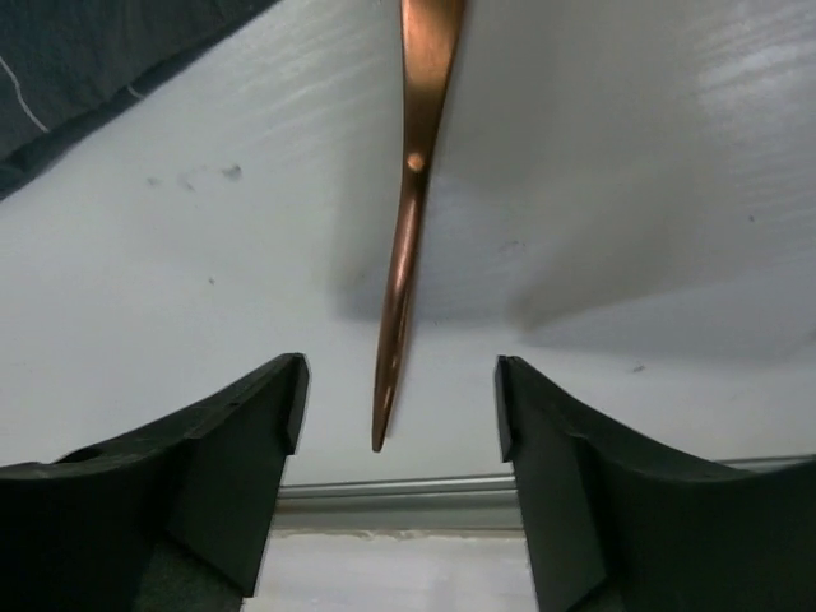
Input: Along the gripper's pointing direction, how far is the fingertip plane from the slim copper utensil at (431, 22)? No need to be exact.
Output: 2 centimetres more.
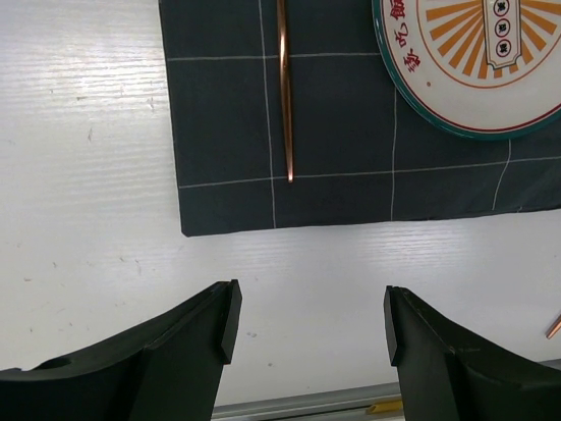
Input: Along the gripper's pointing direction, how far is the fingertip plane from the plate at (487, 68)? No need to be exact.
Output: 22 centimetres more.
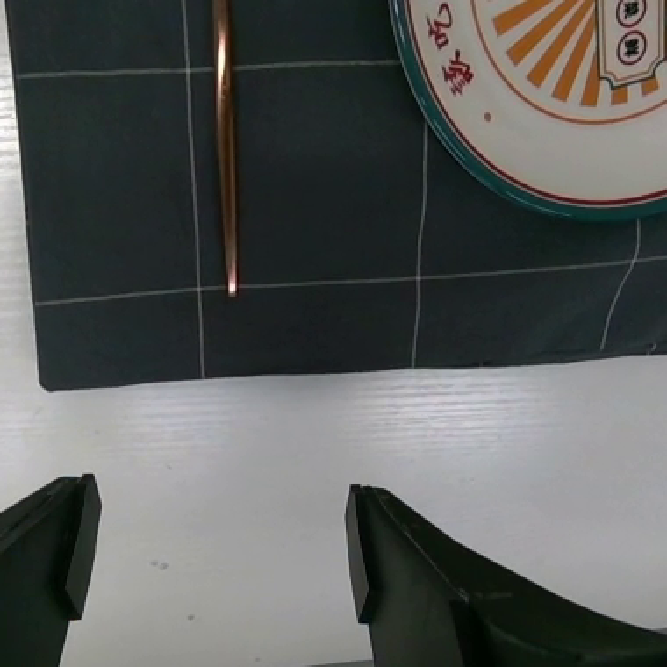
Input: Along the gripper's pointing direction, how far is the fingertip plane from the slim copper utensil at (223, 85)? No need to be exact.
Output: 19 centimetres more.
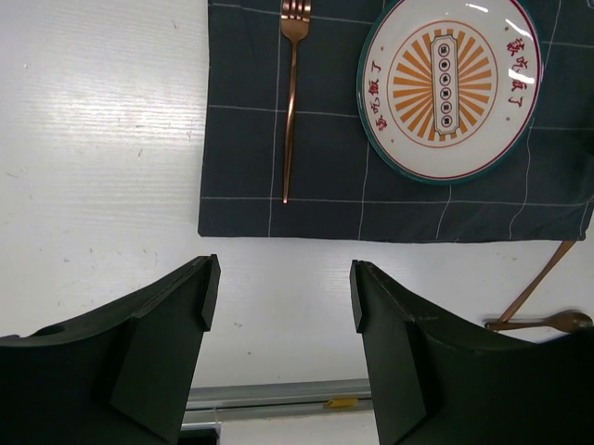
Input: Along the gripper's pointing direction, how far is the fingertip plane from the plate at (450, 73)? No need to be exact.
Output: 28 centimetres more.
